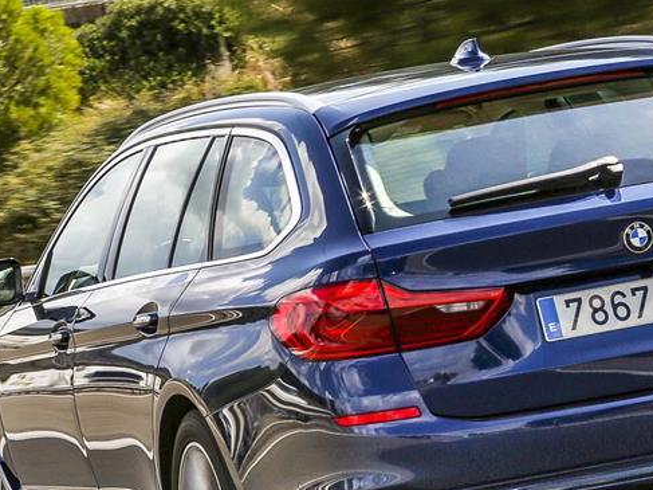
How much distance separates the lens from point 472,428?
4.88 meters

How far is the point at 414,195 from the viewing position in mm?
5155

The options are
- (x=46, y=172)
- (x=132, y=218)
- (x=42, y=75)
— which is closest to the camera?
(x=132, y=218)

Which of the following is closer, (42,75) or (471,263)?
(471,263)

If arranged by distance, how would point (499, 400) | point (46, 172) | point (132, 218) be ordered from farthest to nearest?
1. point (46, 172)
2. point (132, 218)
3. point (499, 400)

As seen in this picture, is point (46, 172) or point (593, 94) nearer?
point (593, 94)

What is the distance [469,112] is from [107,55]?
40121 millimetres

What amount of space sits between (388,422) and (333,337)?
0.25 metres

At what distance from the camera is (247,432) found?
203 inches

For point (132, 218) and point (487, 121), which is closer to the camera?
point (487, 121)

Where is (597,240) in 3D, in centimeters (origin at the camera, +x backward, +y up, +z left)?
(-493, 1, -67)

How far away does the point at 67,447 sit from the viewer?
662cm

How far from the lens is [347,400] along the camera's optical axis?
16.1ft

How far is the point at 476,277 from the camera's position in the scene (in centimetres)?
491

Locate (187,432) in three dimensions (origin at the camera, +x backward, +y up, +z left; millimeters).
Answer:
(-5598, -528, 393)

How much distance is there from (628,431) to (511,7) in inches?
368

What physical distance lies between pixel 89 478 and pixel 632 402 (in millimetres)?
2173

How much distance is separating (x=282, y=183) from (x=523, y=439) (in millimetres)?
1045

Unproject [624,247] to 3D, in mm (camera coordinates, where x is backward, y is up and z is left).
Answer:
(-4942, -6, -734)

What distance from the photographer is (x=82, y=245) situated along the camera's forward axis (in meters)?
6.89

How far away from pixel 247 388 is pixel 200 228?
2.77 feet

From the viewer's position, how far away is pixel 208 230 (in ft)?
19.1

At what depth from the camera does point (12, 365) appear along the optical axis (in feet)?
23.4
